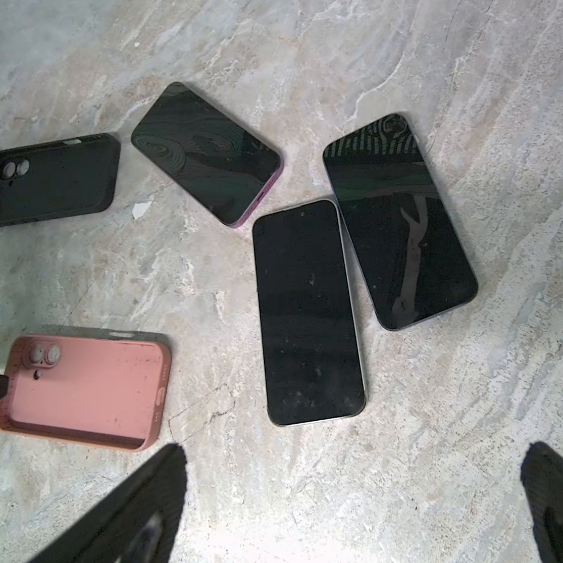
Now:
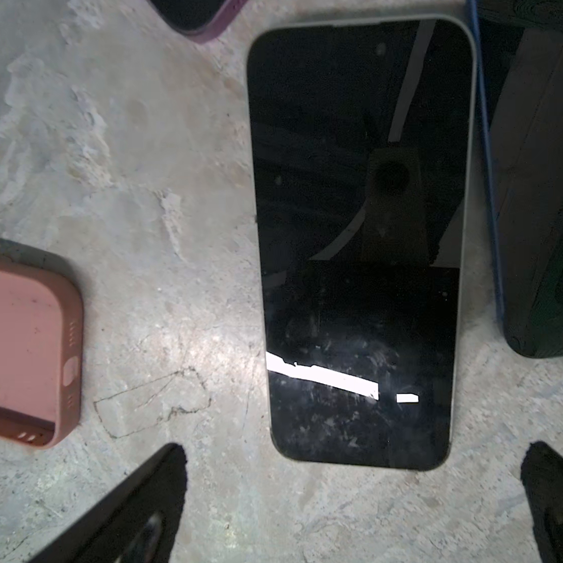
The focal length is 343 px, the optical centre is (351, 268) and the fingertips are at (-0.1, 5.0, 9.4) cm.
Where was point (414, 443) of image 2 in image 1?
[346, 398]
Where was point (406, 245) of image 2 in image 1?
[323, 285]
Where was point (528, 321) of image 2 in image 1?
[388, 311]
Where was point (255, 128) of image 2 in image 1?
[256, 255]
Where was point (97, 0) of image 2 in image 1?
[196, 221]
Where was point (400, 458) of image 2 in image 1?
[340, 410]
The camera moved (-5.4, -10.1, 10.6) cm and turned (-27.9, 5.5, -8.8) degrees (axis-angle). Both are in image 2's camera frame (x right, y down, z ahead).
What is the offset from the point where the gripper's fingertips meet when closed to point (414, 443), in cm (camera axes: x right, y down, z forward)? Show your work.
Match in image 1: (346, 398)
Lens distortion: small
Without the rotation = (346, 398) rotated by (27.9, -5.5, 8.8) degrees = (307, 221)
Disparity in y = 221 - 443 = -222 px
Pixels from centre = 221 - 268 = -47 px
Depth = (focal length * move down - pixels from centre * move ahead) / disparity = (343 * (-10.1) - (-47) * 10.6) / (-222) = (-3464.3 - (-498.2)) / (-222) = -2966.1 / (-222) = 13.4 cm
Right of the camera ~ 2.4 cm
Down from the camera ~ 6.4 cm
From the fingertips = (right, down, depth) - fingertips = (2.4, 6.4, 13.4) - (-0.1, 5.0, 9.4) = (2.5, 1.4, 4.0) cm
Would the fingertips close on that exact spot? no
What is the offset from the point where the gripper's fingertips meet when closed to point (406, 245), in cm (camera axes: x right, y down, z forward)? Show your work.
Match in image 1: (323, 285)
Lens distortion: small
Without the rotation = (323, 285) rotated by (27.9, -5.5, 8.8) degrees = (296, 99)
Disparity in y = 99 - 245 = -146 px
Pixels from centre = 99 - 268 = -169 px
Depth = (focal length * move down - pixels from centre * move ahead) / disparity = (343 * (-10.1) - (-169) * 10.6) / (-146) = (-3464.3 - (-1791.4)) / (-146) = -1672.9 / (-146) = 11.5 cm
Right of the camera = (x - centre x) * depth / focal length = (406 - 351) * 11.5 / 343 = 1.8 cm
Down from the camera = (y - centre y) * depth / focal length = (245 - 268) * 11.5 / 343 = -0.8 cm
From the fingertips = (right, down, depth) - fingertips = (1.8, -0.8, 11.5) - (-0.1, 5.0, 9.4) = (1.9, -5.8, 2.1) cm
Would the fingertips close on that exact spot? no
